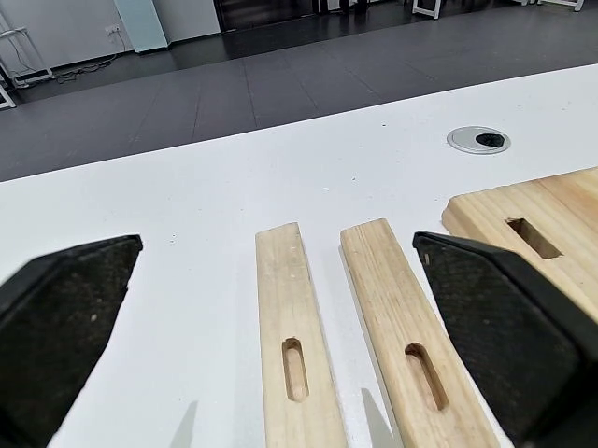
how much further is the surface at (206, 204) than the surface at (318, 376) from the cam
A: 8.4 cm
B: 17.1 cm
B
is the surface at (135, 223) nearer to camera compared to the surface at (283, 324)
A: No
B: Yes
A
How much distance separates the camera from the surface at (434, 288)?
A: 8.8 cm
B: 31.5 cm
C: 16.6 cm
A
